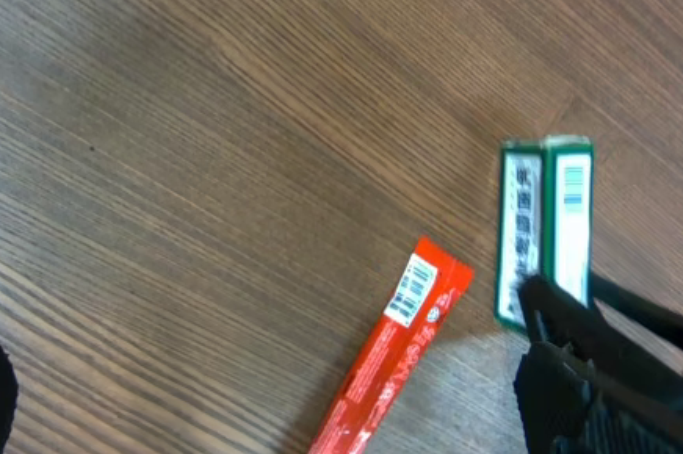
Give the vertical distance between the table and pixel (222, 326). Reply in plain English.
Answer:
It's 0.0 centimeters up.
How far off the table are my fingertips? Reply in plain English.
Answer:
The drop is 13.8 centimeters.
